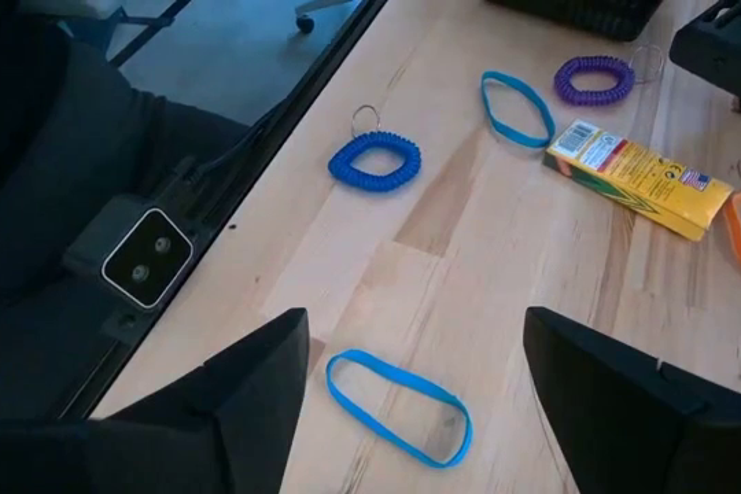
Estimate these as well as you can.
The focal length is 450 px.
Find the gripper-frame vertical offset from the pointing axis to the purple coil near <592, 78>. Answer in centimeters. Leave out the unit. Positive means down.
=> -5.7
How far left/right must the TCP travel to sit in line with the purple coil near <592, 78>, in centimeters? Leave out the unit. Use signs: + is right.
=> +13.8
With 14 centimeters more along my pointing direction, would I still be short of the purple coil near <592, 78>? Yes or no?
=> Yes
